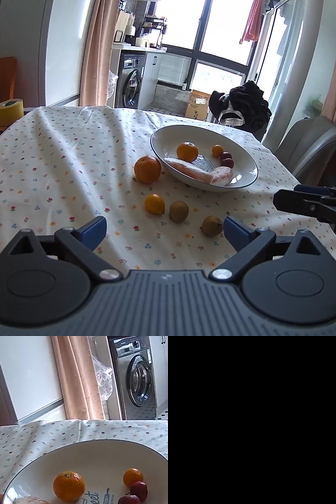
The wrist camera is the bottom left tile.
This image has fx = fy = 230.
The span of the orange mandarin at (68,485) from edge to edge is 4 cm.
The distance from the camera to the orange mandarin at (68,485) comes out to 28 cm.
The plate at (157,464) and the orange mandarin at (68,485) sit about 11 cm from each other.
